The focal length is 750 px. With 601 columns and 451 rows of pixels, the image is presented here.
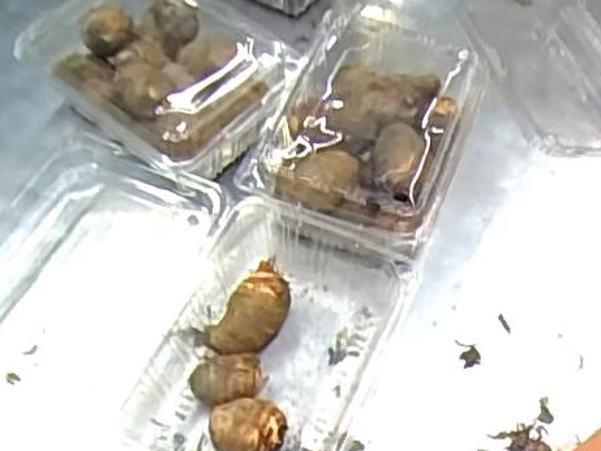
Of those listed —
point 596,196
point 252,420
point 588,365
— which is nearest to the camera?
point 252,420

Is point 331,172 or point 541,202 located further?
point 541,202

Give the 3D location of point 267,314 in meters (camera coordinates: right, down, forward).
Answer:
(-0.020, 0.056, 0.474)

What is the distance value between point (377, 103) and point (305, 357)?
7.19 inches

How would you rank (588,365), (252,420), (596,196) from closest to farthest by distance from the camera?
(252,420)
(588,365)
(596,196)

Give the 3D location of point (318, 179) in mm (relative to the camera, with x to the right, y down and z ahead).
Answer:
(12, -30, 485)

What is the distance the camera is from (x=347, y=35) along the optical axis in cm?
57.4

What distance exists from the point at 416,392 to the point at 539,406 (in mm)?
78

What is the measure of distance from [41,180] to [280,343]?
8.53 inches

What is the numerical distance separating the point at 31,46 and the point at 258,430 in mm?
324

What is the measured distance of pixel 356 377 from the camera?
47.4 cm

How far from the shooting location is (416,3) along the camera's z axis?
69.8 centimetres

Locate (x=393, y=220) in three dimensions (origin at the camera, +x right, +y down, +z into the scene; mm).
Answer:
(58, -3, 469)

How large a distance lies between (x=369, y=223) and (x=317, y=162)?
55 millimetres

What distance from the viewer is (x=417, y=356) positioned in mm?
485

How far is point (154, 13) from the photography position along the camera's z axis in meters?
0.590

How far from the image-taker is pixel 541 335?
489 millimetres

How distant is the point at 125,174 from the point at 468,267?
24.8 centimetres

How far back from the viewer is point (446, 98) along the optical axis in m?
0.536

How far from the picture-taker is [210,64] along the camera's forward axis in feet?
1.864

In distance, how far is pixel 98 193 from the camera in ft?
1.779

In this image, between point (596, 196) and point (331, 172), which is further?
point (596, 196)

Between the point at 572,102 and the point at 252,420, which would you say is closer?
the point at 252,420
